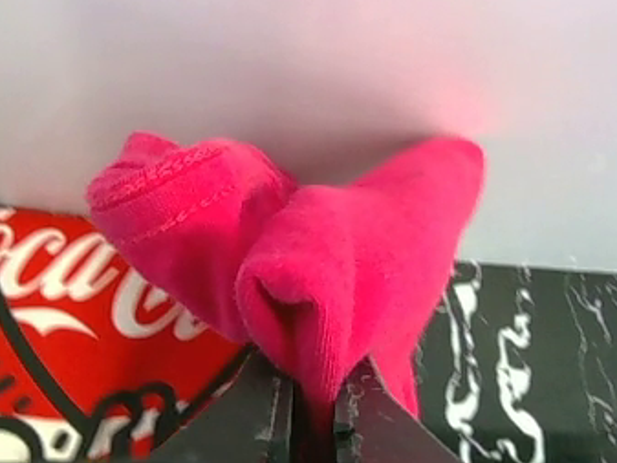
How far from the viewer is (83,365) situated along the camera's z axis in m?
0.34

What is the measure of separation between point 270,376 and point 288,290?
1.6 cm

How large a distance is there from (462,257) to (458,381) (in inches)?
3.18

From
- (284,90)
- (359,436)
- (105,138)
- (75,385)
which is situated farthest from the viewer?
(75,385)

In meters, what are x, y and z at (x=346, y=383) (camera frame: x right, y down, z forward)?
(0.006, 0.024, 0.110)

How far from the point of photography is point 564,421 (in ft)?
1.45

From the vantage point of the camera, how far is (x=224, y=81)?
0.27 meters

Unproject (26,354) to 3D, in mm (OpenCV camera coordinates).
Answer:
(-131, 57, 333)

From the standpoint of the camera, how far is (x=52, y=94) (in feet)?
0.88

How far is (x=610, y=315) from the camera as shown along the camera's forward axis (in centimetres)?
48.5

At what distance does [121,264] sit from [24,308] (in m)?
0.05

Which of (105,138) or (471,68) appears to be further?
(105,138)

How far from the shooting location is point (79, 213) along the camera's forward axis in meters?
0.36

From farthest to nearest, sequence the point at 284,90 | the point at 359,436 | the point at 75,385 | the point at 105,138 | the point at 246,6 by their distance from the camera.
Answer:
the point at 75,385
the point at 105,138
the point at 284,90
the point at 246,6
the point at 359,436

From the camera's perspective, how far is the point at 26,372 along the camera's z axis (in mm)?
332

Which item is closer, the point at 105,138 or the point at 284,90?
the point at 284,90

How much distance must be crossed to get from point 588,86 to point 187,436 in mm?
237

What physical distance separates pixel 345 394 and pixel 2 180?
0.27 m

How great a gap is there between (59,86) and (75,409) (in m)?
0.15

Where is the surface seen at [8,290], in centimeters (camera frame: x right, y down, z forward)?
(-14.2, 2.8, 34.0)

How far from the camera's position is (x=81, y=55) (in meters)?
0.25

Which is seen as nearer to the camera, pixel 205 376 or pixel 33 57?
pixel 33 57

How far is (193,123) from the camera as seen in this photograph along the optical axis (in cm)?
29.2
